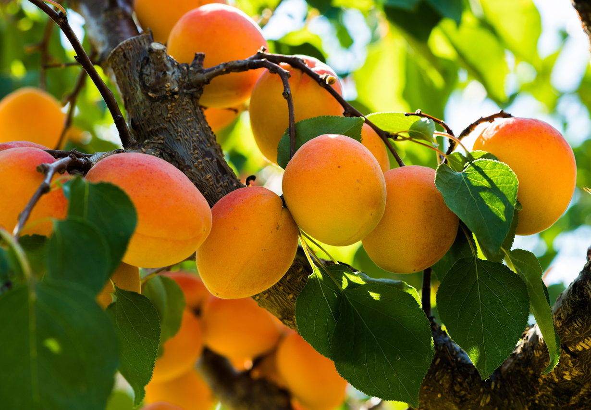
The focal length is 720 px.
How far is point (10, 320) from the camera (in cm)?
22.8
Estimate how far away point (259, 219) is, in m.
0.323
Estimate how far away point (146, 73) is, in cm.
41.0
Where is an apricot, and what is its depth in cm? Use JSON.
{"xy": [157, 208], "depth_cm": 28.7}
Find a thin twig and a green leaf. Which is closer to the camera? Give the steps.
Thin twig: at (46, 185), depth ≈ 26.7 cm
Green leaf: at (382, 338), depth ≈ 33.2 cm
Compare the depths: 26.7 < 33.2
Closer: thin twig
